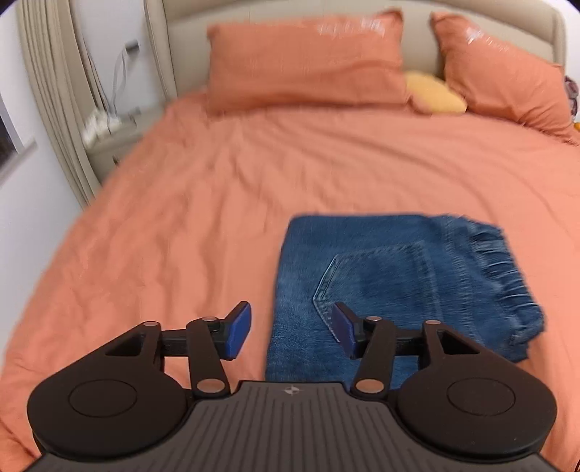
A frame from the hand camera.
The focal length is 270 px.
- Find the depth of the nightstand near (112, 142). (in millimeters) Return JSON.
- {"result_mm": 936}
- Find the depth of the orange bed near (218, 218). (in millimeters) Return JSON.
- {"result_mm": 432}
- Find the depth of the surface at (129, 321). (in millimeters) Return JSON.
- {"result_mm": 301}
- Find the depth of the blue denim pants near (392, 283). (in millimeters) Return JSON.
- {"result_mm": 275}
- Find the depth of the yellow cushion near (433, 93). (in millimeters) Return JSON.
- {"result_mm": 698}
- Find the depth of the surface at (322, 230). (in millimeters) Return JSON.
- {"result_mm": 343}
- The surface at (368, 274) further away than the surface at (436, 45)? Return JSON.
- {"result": false}
